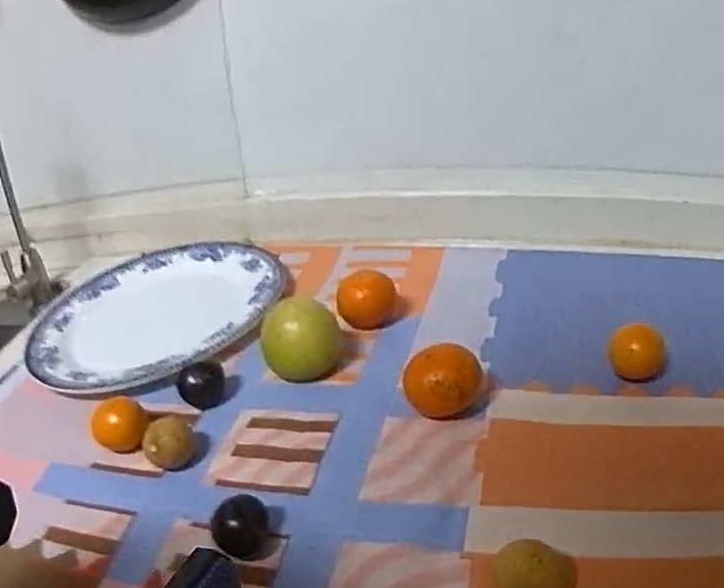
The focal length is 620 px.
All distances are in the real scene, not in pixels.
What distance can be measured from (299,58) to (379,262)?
188mm

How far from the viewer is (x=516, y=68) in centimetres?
45.0

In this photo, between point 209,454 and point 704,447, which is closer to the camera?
point 704,447

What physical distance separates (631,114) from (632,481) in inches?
12.21

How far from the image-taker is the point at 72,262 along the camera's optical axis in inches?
24.91

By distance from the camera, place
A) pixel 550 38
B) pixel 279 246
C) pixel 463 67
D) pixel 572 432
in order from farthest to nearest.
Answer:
pixel 279 246
pixel 463 67
pixel 550 38
pixel 572 432

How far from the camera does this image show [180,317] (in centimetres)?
45.7

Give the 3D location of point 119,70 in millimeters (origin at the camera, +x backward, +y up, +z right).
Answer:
(-538, 218, -242)

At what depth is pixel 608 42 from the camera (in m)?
0.42

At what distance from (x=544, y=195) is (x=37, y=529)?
1.407ft

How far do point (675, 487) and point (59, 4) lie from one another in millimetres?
657

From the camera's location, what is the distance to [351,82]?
0.49 m

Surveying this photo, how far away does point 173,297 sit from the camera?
489 millimetres

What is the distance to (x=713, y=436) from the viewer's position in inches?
10.49

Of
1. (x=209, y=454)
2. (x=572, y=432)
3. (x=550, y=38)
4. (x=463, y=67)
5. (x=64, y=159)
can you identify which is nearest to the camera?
(x=572, y=432)

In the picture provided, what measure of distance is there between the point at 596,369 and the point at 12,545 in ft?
1.12

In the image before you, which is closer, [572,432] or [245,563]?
[245,563]

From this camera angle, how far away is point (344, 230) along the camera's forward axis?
54.1 cm

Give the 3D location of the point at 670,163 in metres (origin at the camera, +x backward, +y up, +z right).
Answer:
(-0.447, 0.112, 0.244)

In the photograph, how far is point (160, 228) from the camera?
0.59 meters

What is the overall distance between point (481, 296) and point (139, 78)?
0.38 meters

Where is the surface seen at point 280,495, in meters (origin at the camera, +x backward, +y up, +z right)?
(-0.281, -0.094, -0.041)

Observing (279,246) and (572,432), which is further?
(279,246)
